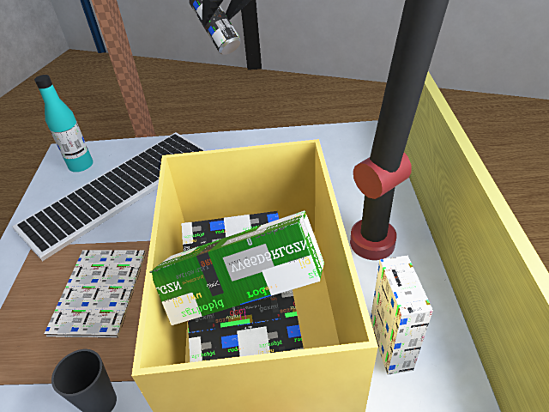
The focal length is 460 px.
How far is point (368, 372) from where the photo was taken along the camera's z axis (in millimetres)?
520

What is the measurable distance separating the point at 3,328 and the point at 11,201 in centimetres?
182.0

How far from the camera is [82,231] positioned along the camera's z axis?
92.8cm

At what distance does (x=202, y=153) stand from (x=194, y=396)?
1.248 feet

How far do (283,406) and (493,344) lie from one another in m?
0.325

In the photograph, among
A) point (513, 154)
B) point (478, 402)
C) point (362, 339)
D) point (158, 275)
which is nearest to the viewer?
point (362, 339)

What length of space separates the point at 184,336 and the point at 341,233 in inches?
12.52

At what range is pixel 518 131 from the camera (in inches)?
99.38

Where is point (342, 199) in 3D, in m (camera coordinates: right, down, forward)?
(0.145, -0.014, 0.971)

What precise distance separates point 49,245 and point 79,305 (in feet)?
0.568

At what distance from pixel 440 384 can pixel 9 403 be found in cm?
64.9

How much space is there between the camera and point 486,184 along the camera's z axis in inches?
26.08

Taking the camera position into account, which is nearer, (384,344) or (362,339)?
(362,339)

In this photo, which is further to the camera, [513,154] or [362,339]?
[513,154]

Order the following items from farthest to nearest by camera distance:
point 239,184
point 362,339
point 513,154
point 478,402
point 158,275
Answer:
point 513,154
point 239,184
point 478,402
point 158,275
point 362,339

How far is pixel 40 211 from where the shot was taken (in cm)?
97.1

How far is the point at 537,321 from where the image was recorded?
54.0cm

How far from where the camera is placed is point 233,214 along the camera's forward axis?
84.6 cm

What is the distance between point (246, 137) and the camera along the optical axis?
1156 millimetres

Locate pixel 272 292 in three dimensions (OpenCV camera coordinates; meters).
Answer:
(-0.003, 0.104, 0.548)

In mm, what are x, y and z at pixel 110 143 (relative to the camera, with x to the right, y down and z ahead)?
(-423, -160, 1173)

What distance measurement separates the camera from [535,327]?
0.545m
